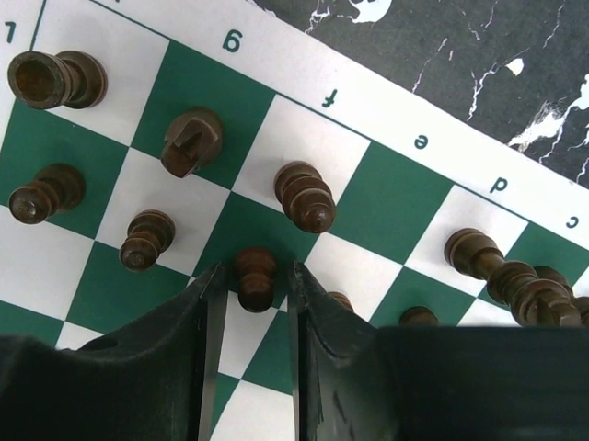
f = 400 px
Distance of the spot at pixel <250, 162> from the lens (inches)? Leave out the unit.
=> 5.5
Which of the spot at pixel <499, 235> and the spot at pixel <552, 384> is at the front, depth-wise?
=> spot at pixel <552, 384>
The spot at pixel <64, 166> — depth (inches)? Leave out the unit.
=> 5.1
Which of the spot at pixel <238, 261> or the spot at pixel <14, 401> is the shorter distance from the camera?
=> spot at pixel <14, 401>
